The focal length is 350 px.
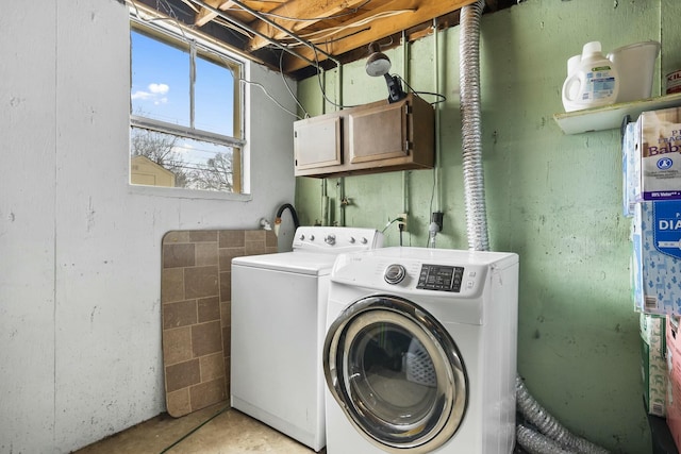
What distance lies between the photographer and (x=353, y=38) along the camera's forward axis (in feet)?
7.93

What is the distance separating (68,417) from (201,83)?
2.07 meters

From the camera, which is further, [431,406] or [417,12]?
[417,12]

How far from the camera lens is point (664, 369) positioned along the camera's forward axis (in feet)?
4.43

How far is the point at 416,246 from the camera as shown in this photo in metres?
2.25

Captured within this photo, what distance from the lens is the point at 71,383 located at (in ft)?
5.61

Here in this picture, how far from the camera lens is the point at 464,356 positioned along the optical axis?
3.97 ft

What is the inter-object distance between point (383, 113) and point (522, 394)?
164 cm

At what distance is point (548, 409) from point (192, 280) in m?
2.14

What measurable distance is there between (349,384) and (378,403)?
145mm

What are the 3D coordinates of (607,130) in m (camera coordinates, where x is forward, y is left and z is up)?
(1.65, -1.27, 0.46)

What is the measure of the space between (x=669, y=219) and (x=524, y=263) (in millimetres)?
816

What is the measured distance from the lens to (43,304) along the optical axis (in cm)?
163

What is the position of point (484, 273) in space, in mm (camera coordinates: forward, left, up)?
(1222, -509, -165)

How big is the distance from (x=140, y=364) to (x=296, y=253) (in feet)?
3.66

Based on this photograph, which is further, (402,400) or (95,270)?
(95,270)

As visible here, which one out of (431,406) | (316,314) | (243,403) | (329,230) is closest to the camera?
(431,406)

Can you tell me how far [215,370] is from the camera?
7.32 feet

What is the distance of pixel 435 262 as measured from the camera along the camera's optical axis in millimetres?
1344

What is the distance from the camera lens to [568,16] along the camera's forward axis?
5.72 feet

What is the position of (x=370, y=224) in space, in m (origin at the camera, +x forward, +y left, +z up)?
(2.45, -0.21, 0.02)

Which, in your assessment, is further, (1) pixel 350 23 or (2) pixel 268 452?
(1) pixel 350 23

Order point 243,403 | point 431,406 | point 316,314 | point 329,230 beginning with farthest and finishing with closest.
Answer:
point 329,230 → point 243,403 → point 316,314 → point 431,406
